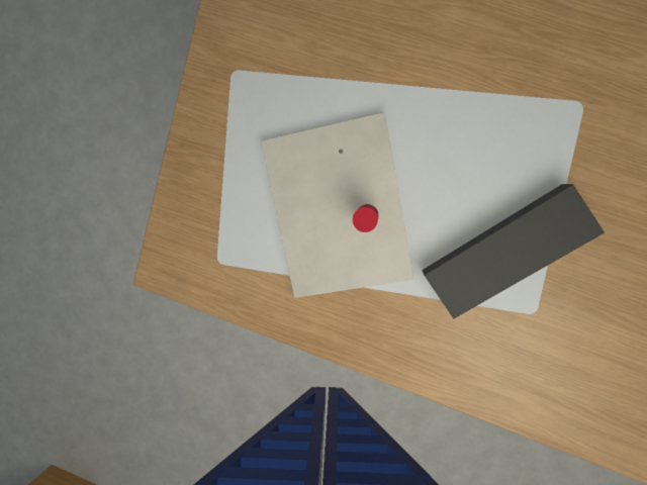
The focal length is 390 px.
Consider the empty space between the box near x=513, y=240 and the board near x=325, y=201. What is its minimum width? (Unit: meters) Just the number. 0.012
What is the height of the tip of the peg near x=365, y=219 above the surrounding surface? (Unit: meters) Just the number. 0.055
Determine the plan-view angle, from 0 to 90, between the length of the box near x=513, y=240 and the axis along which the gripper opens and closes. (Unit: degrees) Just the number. 35
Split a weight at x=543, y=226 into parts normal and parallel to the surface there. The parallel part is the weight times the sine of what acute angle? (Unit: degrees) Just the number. 0
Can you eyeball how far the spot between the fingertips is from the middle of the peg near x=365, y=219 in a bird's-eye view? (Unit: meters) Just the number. 0.030
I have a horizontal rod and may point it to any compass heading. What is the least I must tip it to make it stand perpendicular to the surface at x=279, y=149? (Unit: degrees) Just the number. 90
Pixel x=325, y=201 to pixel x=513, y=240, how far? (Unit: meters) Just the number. 0.230
